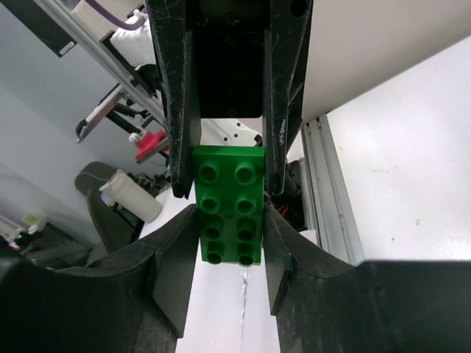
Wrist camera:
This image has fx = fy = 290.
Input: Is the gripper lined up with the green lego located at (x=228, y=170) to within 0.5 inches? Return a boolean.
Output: false
